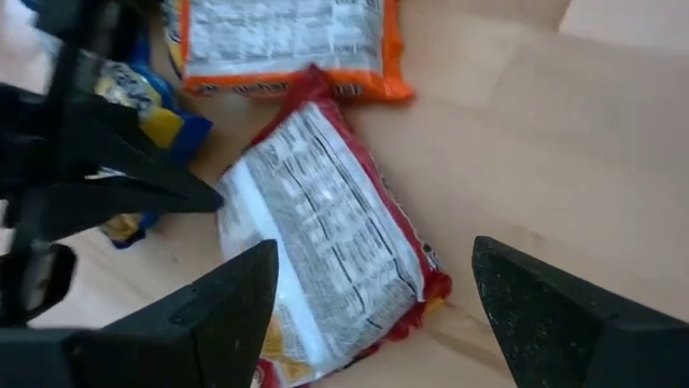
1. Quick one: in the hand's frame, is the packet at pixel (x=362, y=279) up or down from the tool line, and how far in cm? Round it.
Down 3 cm.
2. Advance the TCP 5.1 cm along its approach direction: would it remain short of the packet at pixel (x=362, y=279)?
No.
